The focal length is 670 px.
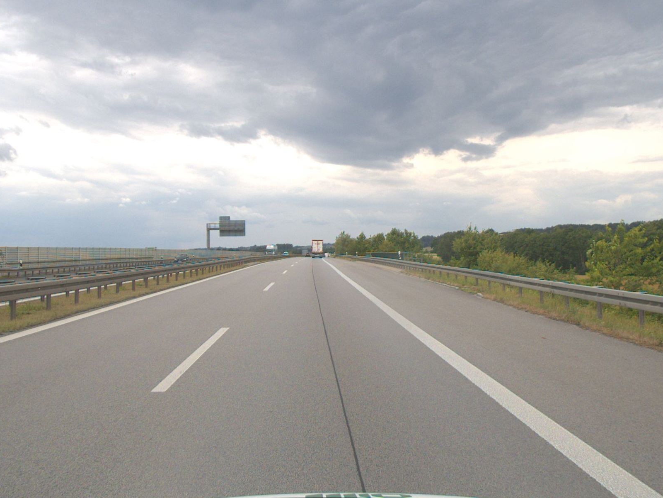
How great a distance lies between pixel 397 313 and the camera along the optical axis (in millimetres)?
16126

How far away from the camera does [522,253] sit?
122 ft

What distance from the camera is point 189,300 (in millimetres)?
20197

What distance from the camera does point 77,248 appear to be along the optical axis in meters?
64.8

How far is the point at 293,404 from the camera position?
670 cm

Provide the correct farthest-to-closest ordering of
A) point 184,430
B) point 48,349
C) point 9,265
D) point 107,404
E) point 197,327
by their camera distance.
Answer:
point 9,265 → point 197,327 → point 48,349 → point 107,404 → point 184,430

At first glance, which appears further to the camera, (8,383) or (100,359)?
(100,359)

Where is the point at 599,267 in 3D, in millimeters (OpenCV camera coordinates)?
(9660, 621, 24227)

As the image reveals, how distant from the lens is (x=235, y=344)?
35.8 ft

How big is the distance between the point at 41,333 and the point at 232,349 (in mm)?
4252

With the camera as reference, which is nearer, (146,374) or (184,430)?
(184,430)

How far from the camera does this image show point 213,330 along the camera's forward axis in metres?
12.8

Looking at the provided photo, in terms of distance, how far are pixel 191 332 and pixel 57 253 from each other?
170 ft

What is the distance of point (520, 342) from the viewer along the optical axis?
1126 centimetres

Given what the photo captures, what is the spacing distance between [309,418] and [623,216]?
22.1m

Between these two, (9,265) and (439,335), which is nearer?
(439,335)

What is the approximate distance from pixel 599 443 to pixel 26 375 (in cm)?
649

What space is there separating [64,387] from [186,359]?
2.20 metres

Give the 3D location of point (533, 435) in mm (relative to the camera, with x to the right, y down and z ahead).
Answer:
(1684, 1481, 5622)

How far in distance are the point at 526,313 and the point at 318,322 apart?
218 inches

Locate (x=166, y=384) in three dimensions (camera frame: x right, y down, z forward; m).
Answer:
(-1.89, 1.47, 7.63)

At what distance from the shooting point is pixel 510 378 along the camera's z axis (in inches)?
317

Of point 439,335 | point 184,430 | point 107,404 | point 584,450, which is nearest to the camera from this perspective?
point 584,450
